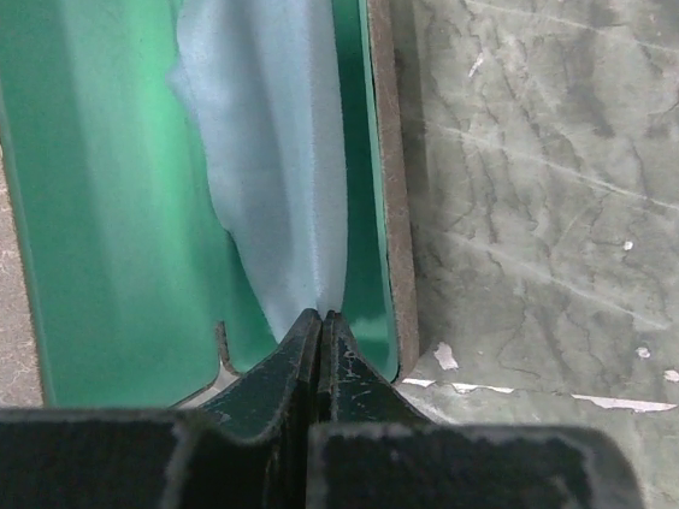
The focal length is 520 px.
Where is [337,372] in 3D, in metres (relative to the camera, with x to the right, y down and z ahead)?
(0.000, 0.022, 0.096)

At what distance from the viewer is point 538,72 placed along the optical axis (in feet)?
0.456

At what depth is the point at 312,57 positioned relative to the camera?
5.41 inches

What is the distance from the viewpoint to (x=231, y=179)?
0.152 metres

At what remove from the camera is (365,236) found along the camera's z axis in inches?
6.17

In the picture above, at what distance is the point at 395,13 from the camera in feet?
0.504

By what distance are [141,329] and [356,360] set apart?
78 mm

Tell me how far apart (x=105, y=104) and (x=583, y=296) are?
0.464ft

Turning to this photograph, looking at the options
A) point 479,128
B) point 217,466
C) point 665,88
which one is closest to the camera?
point 217,466

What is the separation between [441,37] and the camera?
14.9 cm

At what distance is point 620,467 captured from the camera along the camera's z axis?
0.032 meters

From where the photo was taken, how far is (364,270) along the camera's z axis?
15.9 cm

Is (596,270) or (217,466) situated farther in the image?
(596,270)

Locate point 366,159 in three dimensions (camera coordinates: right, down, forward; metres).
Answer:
(0.008, -0.028, 0.153)

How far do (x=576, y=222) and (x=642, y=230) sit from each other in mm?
16

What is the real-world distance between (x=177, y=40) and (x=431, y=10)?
77 millimetres

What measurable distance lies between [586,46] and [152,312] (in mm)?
141

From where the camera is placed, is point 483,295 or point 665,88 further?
point 483,295

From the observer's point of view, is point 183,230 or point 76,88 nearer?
point 76,88

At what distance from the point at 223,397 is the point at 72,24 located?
0.354 ft

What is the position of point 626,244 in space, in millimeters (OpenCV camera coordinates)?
(75, -3, 135)

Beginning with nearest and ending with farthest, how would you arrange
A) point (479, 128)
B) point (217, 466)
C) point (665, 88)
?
point (217, 466)
point (665, 88)
point (479, 128)

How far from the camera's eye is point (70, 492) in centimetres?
3.1
